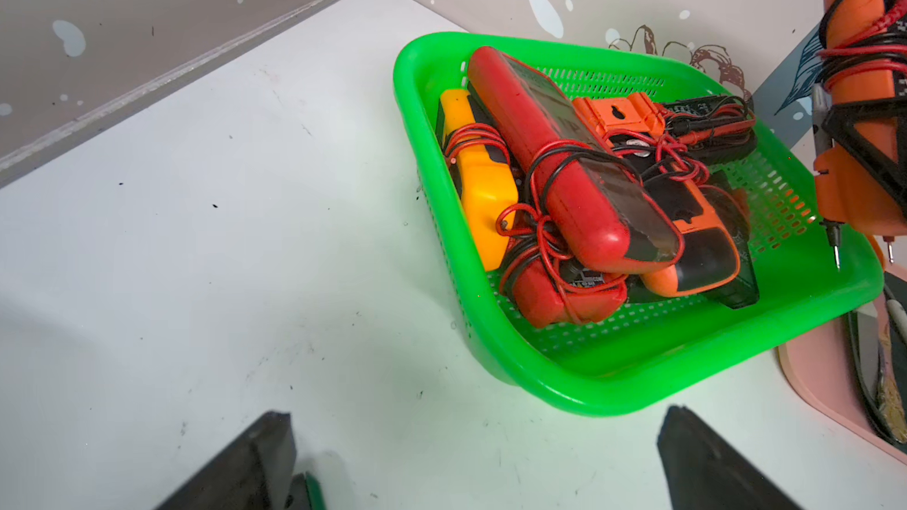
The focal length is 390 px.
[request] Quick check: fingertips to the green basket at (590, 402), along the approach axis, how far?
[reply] 5.0 cm
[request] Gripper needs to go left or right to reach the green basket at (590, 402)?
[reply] right
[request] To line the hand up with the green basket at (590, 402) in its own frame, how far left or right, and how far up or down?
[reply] right 4.8 cm; down 5.7 cm
